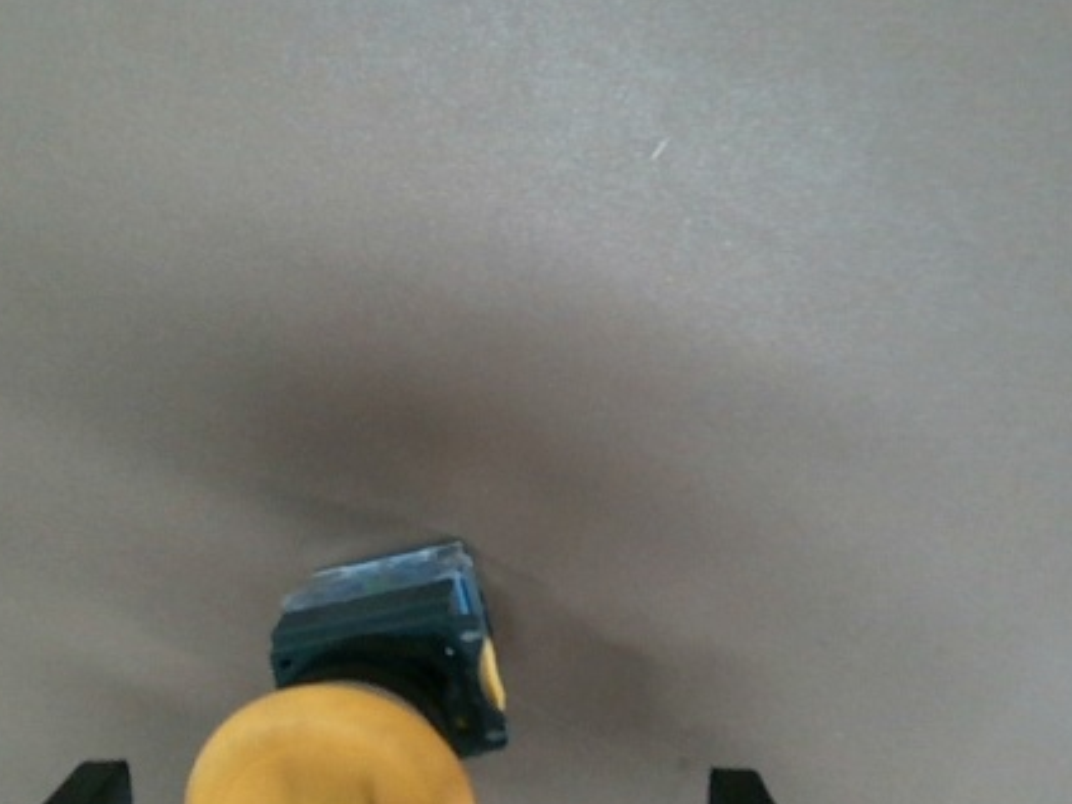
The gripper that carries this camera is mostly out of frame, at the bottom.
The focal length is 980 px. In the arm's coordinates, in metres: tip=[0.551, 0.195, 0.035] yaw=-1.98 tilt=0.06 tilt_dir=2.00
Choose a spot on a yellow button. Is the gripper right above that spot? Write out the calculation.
Yellow button: pixel (327, 800)
Going straight down, the gripper lands at: (429, 792)
Offset right in the picture ~ -0.009 m
Offset up in the picture ~ 0.019 m
Picture right, in the arm's axes = (cos(yaw), sin(yaw)) = (cos(-1.98), sin(-1.98)) = (-0.398, -0.917)
Picture up, in the arm's axes = (-sin(yaw), cos(yaw)) = (0.917, -0.398)
Move = offset right * picture right + offset up * picture up = -0.009 * (-0.398, -0.917) + 0.019 * (0.917, -0.398) = (0.021, 0.001) m
Target = tip + move = (0.551, 0.195) + (0.021, 0.001) = (0.572, 0.196) m
Distance to move = sqrt(0.021**2 + 0.001**2) = 0.021 m
Lined up (within 0.02 m)? 0.021 >= 0.02, so no
